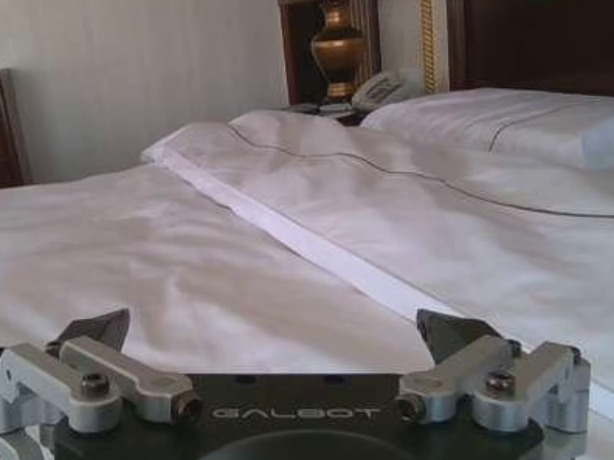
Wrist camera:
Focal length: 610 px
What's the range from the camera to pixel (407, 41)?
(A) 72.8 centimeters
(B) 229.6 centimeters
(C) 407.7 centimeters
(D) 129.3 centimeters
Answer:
(B)
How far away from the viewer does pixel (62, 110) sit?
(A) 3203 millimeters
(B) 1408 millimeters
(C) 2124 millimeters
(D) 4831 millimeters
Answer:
(A)
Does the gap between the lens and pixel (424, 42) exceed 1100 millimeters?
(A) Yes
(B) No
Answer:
(A)
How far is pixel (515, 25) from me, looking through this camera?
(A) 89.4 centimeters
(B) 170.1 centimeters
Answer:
(B)
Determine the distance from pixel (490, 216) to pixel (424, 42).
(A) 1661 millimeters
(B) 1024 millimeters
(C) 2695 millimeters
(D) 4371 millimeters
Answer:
(A)
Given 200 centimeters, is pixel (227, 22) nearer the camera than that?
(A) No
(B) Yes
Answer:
(A)
